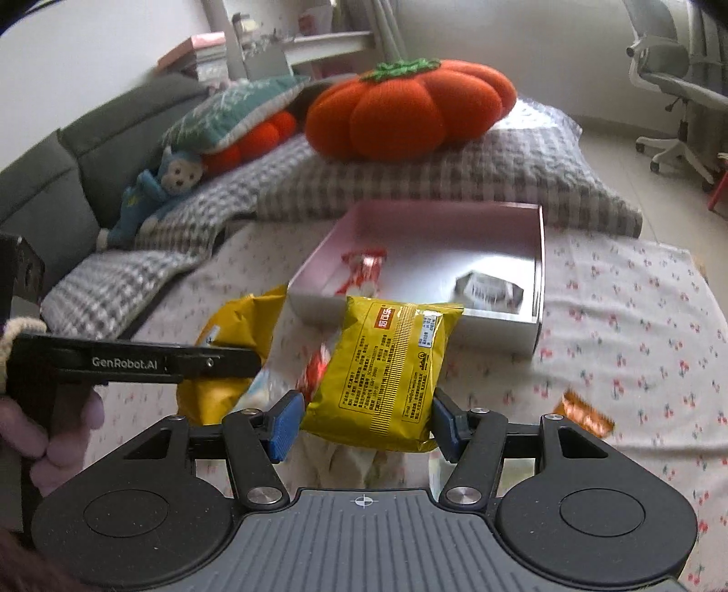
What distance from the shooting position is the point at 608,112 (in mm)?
1449

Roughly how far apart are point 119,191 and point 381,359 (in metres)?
0.988

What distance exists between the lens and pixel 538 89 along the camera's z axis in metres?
1.573

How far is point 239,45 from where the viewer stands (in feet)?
3.802

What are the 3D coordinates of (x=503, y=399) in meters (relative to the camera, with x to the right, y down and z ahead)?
(0.112, 0.069, 0.253)

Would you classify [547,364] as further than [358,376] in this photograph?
Yes

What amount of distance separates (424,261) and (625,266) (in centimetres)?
25.6

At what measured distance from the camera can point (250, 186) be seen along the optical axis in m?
0.651

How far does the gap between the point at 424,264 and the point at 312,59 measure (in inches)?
59.69

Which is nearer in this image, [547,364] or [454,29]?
[547,364]

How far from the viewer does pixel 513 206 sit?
1.228 feet

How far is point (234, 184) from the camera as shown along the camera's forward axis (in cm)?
65.1

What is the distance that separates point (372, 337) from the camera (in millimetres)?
141

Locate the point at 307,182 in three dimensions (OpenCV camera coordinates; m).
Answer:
(-0.097, -0.222, 0.539)

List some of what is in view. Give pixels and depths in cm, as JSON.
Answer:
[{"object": "silver wrapper", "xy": [489, 289], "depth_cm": 29.6}, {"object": "yellow snack packet", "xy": [387, 364], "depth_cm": 13.4}, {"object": "red wrapper", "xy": [364, 269], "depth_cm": 36.6}]

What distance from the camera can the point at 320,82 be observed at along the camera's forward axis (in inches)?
32.12

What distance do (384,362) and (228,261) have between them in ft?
1.559

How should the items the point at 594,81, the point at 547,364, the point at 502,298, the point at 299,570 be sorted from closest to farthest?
the point at 299,570 → the point at 547,364 → the point at 502,298 → the point at 594,81
